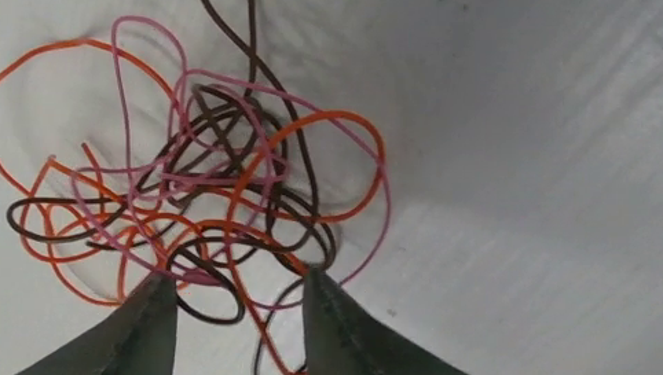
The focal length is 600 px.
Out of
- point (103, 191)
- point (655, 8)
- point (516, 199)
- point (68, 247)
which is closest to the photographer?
point (655, 8)

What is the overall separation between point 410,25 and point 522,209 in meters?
0.055

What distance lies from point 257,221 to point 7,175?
0.328 feet

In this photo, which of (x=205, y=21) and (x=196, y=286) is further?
(x=196, y=286)

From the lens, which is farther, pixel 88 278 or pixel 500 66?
pixel 88 278

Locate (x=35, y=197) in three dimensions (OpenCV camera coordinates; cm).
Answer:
(-11.1, 0.3, 20.9)

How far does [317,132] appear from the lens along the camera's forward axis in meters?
0.167

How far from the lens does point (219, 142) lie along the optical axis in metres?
0.173

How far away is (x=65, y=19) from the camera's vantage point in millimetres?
172

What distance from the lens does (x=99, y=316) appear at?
0.751ft

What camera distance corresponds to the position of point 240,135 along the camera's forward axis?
0.568ft

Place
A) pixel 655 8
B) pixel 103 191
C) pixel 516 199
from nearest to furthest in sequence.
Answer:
pixel 655 8 → pixel 516 199 → pixel 103 191

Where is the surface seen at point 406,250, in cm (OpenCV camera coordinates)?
(2.1, 1.8, 17.5)

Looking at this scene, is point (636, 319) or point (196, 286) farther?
point (196, 286)

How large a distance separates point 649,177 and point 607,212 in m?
0.012

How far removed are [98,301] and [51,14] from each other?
111 mm

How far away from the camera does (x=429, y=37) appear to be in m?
0.148

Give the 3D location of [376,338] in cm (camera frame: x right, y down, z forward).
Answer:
(0.7, 2.5, 9.8)

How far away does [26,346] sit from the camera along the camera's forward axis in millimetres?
254

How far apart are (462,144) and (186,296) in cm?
11.2

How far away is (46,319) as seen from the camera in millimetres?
241

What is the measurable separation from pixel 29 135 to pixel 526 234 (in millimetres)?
163

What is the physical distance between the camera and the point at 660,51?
137 millimetres
